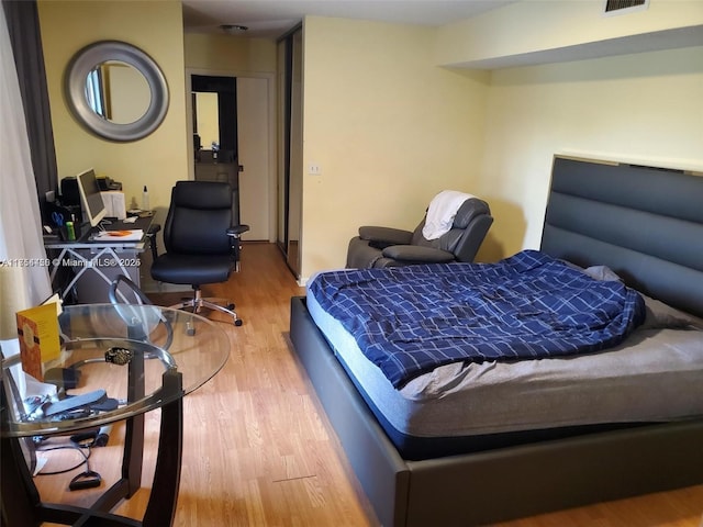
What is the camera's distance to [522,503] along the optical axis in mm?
2135

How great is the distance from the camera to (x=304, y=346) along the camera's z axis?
10.5 ft

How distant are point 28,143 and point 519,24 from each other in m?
3.15

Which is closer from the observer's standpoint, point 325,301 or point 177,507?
point 177,507

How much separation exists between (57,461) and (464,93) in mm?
4233

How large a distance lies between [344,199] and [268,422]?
2504mm

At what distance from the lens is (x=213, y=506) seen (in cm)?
217

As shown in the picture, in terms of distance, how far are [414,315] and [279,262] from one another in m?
3.09

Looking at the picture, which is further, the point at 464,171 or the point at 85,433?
the point at 464,171

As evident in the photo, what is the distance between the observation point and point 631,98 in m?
3.30

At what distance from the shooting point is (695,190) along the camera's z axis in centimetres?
279

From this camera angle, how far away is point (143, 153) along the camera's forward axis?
14.0 feet

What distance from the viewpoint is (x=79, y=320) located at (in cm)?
242

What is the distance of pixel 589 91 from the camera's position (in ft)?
11.9

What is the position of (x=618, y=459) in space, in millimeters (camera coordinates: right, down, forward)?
(1142, 837, 2227)

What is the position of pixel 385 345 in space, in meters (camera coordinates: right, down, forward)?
(0.15, 0.36, 2.32)

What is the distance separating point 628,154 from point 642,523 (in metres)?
2.20

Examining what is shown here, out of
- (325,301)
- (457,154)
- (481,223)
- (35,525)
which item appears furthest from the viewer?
(457,154)

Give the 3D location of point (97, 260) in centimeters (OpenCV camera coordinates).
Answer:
(-174, -2, 358)

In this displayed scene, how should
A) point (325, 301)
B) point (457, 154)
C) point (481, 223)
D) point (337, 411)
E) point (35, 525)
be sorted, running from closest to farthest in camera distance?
point (35, 525), point (337, 411), point (325, 301), point (481, 223), point (457, 154)

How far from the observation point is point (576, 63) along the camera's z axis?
3732mm

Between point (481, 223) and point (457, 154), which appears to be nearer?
point (481, 223)

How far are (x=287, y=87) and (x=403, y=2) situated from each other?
71.5 inches
